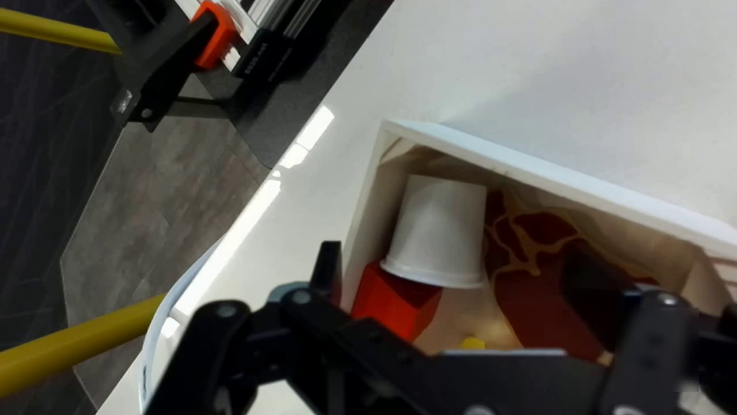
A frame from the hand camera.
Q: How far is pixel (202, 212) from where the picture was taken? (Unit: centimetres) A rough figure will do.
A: Approx. 171 centimetres
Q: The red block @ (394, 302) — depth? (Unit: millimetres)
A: Approx. 196 millimetres
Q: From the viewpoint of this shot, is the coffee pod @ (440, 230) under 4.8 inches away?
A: No
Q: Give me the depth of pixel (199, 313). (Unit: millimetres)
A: Approx. 108 millimetres
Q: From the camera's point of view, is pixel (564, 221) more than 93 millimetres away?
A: Yes
